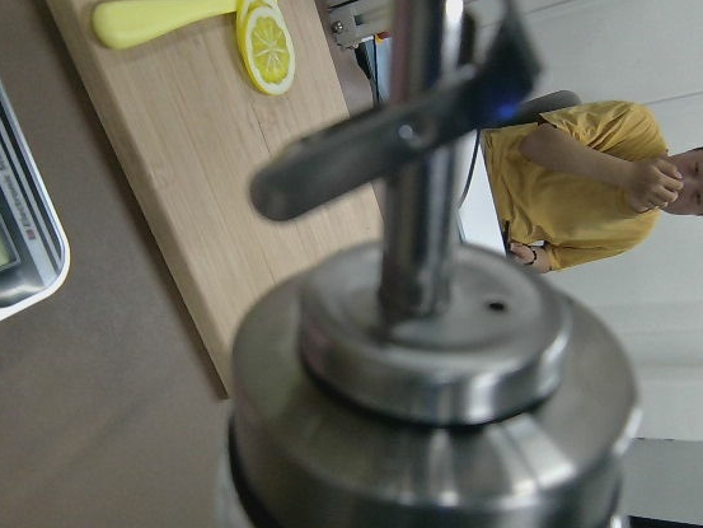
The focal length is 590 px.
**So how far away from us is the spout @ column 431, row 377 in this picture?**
about 4.7 in

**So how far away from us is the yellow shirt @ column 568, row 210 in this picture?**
about 68.7 in

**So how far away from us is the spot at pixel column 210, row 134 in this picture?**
about 13.8 in

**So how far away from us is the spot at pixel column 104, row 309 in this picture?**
about 11.6 in

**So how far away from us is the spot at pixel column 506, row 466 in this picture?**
about 4.6 in

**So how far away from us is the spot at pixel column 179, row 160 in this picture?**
about 12.9 in

